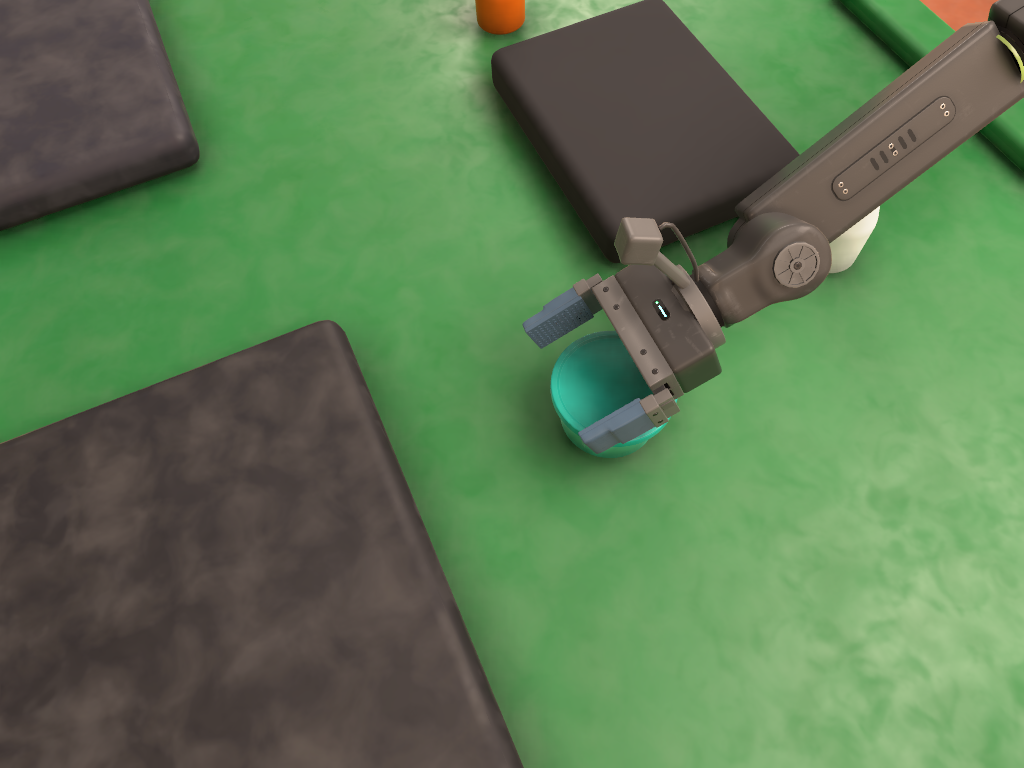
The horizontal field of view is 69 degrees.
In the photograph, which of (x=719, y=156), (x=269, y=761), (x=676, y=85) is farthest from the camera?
(x=676, y=85)

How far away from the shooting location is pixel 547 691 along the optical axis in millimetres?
557

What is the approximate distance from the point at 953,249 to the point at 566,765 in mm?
602

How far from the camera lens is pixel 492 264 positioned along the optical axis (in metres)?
0.747

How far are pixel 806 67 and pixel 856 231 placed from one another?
303 millimetres

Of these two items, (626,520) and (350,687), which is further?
(626,520)

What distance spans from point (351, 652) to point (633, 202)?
1.533 ft

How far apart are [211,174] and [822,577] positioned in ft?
2.394

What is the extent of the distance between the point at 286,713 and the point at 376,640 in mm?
75

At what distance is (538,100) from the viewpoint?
0.781 meters

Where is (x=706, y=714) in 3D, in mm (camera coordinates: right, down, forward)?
(143, 242, 546)

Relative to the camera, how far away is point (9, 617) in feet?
1.799

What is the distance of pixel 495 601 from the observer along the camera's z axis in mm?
590

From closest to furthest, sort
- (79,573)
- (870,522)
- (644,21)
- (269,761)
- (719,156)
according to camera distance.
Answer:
(269,761) < (79,573) < (870,522) < (719,156) < (644,21)

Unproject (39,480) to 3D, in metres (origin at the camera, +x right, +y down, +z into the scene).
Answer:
(-0.381, 0.078, 0.599)

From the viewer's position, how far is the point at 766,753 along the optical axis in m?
0.532

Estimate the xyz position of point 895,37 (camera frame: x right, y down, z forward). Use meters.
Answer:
(0.439, -0.397, 0.853)

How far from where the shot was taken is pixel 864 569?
23.26 inches

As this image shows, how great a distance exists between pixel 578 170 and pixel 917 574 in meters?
0.465

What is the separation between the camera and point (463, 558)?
60.7cm

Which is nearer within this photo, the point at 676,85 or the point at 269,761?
the point at 269,761

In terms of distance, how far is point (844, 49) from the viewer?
876mm

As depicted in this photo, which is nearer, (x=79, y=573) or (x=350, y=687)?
(x=350, y=687)
